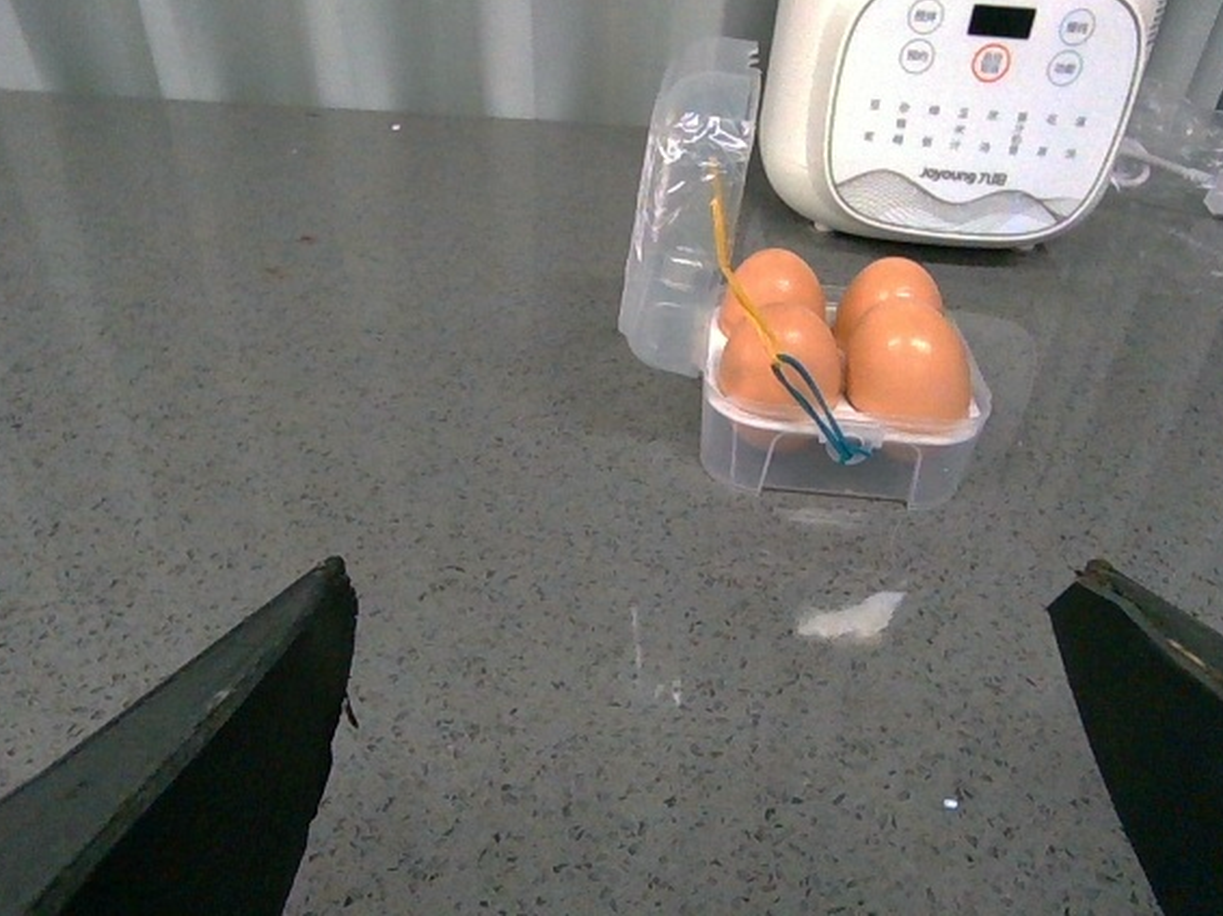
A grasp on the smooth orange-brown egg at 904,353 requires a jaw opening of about 3.9 centimeters.
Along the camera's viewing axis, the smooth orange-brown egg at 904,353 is 28.4 centimeters out.
